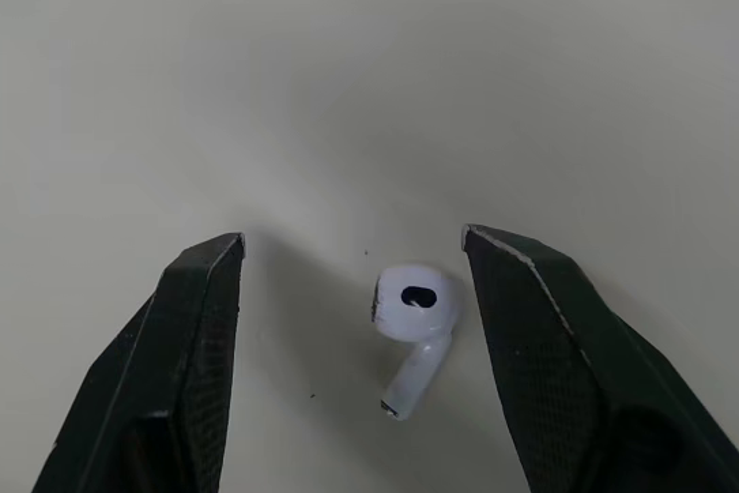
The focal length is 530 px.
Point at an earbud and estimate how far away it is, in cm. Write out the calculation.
Pixel: (414, 308)
Opposite edges: (393, 416), (425, 266)
Span in pixels = √((425 - 393)² + (416 - 266)²) = 153 px
Actual span ≈ 2.8 cm
Depth = focal length × actual span / span in pixels = 530 × 2.8 / 153 = 9.7 cm
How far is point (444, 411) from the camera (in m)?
0.101
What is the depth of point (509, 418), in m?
0.084
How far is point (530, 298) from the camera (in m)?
0.075
